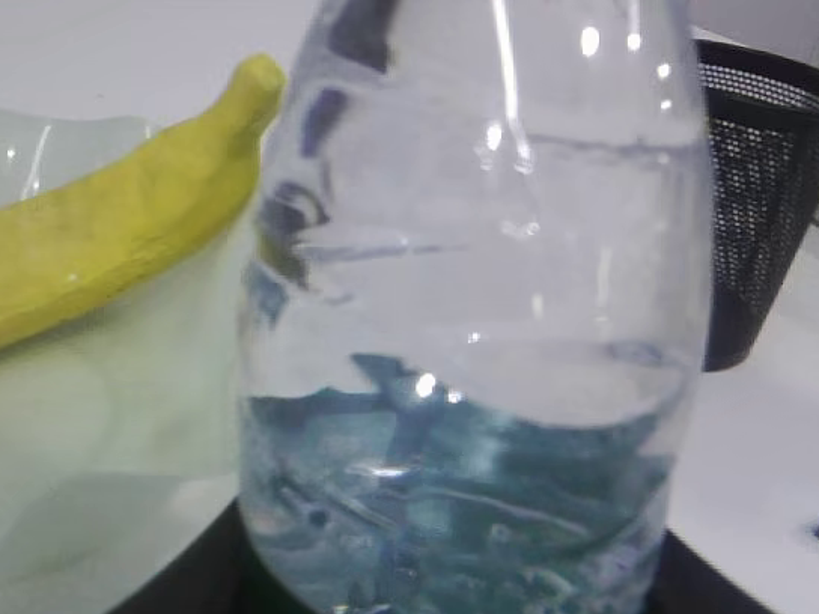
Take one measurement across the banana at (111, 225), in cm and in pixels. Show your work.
True size ≈ 3.5 cm
Endpoints: (85, 177), (141, 280)
Size in pixels = √((141 - 85)² + (280 - 177)²) = 117 px
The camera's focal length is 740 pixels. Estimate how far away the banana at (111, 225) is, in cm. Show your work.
Distance from the camera = focal length × true size / size in pixels = 740 × 3.5 / 117 = 22.1 cm
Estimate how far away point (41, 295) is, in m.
0.22
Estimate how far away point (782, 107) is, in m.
0.23
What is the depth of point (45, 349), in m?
0.24
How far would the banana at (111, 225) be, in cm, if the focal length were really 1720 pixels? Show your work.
Distance from the camera = focal length × true size / size in pixels = 1720 × 3.5 / 117 = 51.5 cm
